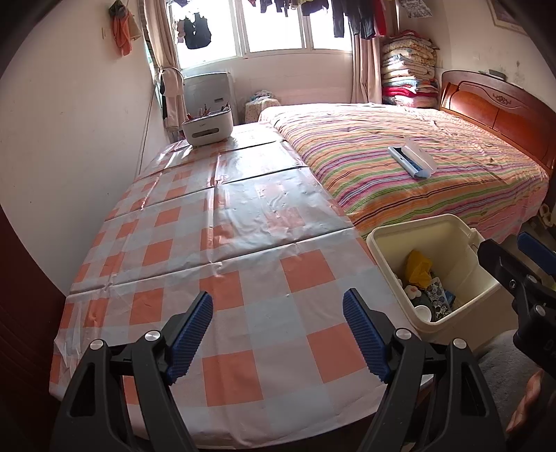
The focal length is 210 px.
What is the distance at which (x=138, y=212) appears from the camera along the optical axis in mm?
445

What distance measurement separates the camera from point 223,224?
361 millimetres

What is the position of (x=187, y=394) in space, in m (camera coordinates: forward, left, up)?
(0.157, 0.091, -0.159)

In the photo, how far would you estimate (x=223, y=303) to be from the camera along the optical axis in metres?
0.24

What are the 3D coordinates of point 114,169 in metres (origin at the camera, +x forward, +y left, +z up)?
(0.731, 0.746, 0.307)

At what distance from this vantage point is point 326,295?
0.23 m

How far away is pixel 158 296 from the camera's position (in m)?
0.26

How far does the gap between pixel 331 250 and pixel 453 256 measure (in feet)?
0.87

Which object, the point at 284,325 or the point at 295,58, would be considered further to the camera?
the point at 295,58

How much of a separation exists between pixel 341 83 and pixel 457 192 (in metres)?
2.68

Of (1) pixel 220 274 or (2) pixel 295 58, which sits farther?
(2) pixel 295 58

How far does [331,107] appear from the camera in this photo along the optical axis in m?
1.14

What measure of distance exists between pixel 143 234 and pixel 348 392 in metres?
0.43

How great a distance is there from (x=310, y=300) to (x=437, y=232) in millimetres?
273

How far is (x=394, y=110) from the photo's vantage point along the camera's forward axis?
1.15 m

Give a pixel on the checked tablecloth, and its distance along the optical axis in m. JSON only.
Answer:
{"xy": [222, 264], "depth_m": 0.289}

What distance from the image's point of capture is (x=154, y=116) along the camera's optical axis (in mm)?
1156
